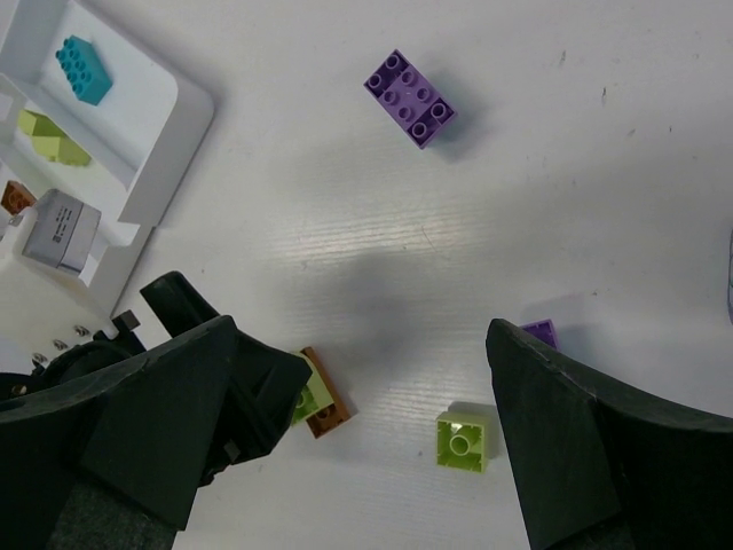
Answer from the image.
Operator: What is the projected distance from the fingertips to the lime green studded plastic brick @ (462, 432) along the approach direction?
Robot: roughly 2.5 cm
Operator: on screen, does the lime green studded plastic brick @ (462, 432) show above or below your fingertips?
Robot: below
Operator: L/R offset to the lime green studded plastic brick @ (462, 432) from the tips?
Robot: right by 6.1 cm
